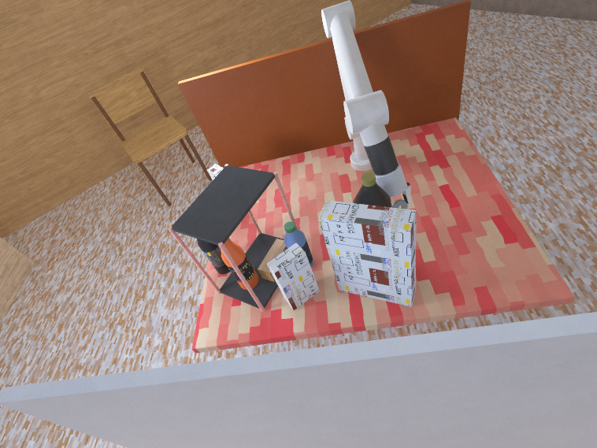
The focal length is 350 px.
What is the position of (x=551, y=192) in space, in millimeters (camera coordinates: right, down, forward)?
(1390, -172, 1921)

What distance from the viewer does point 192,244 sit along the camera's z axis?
7.697 feet

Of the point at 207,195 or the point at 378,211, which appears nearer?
the point at 378,211

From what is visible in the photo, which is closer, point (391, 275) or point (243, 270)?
point (391, 275)

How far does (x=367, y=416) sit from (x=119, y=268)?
2.268 m

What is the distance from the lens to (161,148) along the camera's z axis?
2436mm

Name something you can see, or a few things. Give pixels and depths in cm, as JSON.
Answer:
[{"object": "box", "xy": [294, 275], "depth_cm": 85.4}, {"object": "bottle", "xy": [241, 264], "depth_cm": 92.9}]

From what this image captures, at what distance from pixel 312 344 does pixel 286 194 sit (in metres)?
0.805

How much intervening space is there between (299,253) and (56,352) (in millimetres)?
1982

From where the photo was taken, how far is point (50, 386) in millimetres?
443

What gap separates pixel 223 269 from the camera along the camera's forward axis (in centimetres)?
106.5

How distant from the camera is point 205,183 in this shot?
279.0 cm

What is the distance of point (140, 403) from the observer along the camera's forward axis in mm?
461

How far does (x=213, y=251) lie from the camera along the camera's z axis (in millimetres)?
1004

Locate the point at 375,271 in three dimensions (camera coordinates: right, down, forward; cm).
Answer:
(17.8, 11.0, 80.4)

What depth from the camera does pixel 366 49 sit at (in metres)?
1.135

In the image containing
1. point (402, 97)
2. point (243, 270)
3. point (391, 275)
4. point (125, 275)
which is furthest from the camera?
point (125, 275)

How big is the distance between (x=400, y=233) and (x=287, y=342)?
3.946ft
